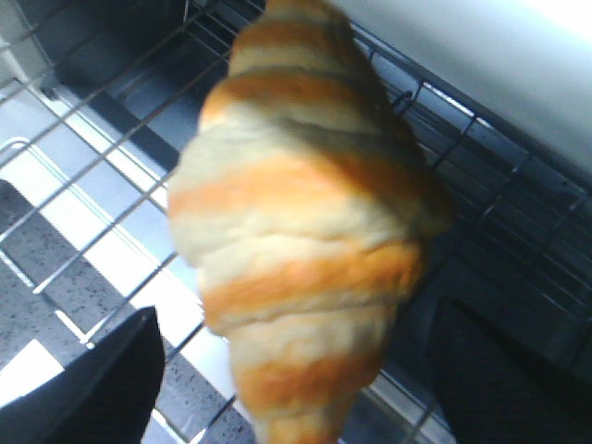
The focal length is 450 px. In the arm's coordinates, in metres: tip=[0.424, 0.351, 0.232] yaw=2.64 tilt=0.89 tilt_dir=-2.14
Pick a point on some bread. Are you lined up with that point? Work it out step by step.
Bread: at (296, 230)
Where the gripper would land if lowered vertically: (302, 335)
Gap right in the image ≈ -0.003 m
Gap up in the image ≈ 0.019 m
Image right, in the arm's axes = (cos(yaw), sin(yaw)) = (cos(2.64), sin(2.64)) = (-0.877, 0.481)
Image up, in the arm's axes = (-sin(yaw), cos(yaw)) = (-0.481, -0.877)
Move = gap right × image right + gap up × image up = -0.003 × (-0.877, 0.481) + 0.019 × (-0.481, -0.877) = (-0.007, -0.018) m
Target = tip + move = (0.424, 0.351) + (-0.007, -0.018) = (0.417, 0.333) m
Length of the move = √((-0.007)² + (-0.018)²) = 0.019 m
Lined up (within 0.02 m)? 0.019 < 0.02, so yes
